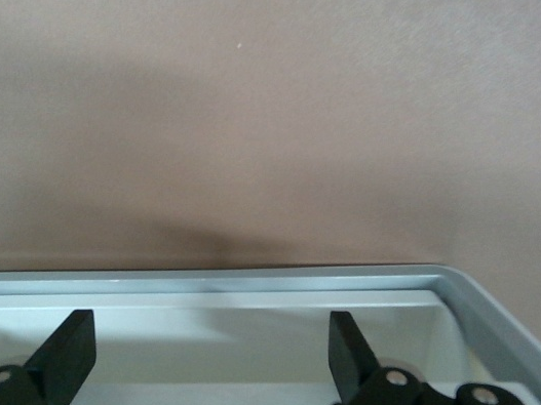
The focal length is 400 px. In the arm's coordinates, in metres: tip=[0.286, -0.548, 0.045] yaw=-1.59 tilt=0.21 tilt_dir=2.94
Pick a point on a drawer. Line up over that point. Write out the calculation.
Drawer: at (214, 286)
Spot straight below the gripper: (212, 333)
Offset right in the image ≈ -0.003 m
Offset up in the image ≈ -0.002 m
Image right, in the arm's axes = (cos(yaw), sin(yaw)) = (cos(-1.59), sin(-1.59)) = (-0.019, -1.000)
Image up, in the arm's axes = (-sin(yaw), cos(yaw)) = (1.000, -0.019)
Move = offset right × image right + offset up × image up = -0.003 × (-0.019, -1.000) + (-0.002) × (1.000, -0.019) = (-0.002, 0.003) m
Target = tip + move = (0.286, -0.548) + (-0.002, 0.003) = (0.284, -0.545) m
Distance to move = √((-0.002)² + 0.003²) = 0.004 m
Lined up before the move (within 0.02 m)? 0.004 < 0.02, so yes
